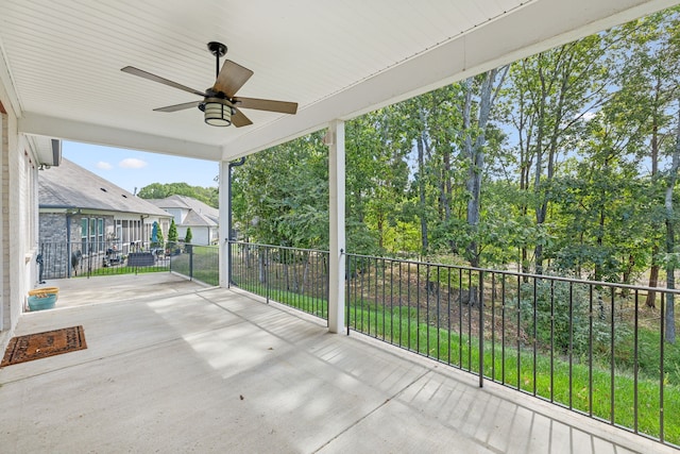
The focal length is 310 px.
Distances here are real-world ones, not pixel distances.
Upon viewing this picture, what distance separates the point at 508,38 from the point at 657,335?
764 cm

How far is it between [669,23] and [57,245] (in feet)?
47.0

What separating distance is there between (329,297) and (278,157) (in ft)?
17.3

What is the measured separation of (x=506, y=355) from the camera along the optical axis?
3648mm

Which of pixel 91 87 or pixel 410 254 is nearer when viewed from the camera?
pixel 91 87

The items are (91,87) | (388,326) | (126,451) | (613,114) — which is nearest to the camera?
(126,451)

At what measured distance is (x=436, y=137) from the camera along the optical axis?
6785mm

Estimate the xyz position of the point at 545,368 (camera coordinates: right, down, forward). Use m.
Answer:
(2.36, 1.62, 3.51)

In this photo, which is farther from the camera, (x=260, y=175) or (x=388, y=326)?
(x=260, y=175)

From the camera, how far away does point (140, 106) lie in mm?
3658

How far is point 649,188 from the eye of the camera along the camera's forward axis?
521 centimetres

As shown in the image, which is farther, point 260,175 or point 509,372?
point 260,175

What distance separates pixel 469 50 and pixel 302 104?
79.0 inches

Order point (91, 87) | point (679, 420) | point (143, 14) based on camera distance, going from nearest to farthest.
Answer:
point (143, 14)
point (679, 420)
point (91, 87)

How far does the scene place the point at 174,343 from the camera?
9.90 ft

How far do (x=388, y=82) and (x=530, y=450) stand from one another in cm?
283

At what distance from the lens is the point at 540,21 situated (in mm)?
1921

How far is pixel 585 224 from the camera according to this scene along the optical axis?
19.0 feet

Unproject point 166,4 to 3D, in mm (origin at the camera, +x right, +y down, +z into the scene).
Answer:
(-1088, -1390, 1912)

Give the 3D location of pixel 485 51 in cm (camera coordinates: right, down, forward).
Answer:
(103, -124, 217)

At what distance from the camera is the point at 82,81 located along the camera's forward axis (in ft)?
9.80

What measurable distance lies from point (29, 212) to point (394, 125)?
7.11 metres

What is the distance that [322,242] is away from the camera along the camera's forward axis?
6.88 m
